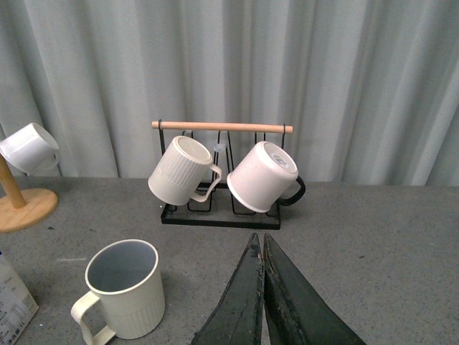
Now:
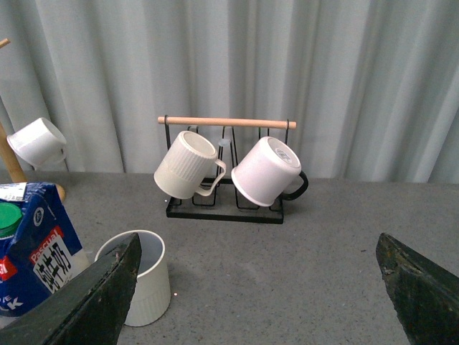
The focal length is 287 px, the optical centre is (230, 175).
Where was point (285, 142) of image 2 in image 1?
[282, 146]
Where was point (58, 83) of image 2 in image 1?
[50, 87]
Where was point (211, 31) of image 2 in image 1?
[205, 34]
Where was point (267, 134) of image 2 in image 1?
[263, 138]
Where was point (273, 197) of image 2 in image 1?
[269, 203]
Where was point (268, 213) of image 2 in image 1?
[265, 218]
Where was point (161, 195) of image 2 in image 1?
[156, 201]
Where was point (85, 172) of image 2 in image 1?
[79, 177]
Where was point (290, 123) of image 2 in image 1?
[287, 128]
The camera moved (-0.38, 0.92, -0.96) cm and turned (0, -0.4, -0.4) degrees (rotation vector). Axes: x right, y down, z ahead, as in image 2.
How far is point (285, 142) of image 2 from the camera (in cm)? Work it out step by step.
Match in image 1: (282, 146)
Lens distortion: small
Corrected for the turn = (282, 146) rotated by (0, 0.4, 0.4) degrees = (284, 146)
Disparity in y = 146 - 142 = 4 px, too small to triangulate
Estimated depth ≈ 53.8 cm
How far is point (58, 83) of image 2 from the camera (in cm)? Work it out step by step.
Match in image 1: (50, 87)
Lens distortion: small
Corrected for the turn = (50, 87) rotated by (0, 0.4, 0.4) degrees = (53, 86)
Disparity in x = 53 - 58 = -5 px, too small to triangulate
Estimated depth ≈ 57.4 cm
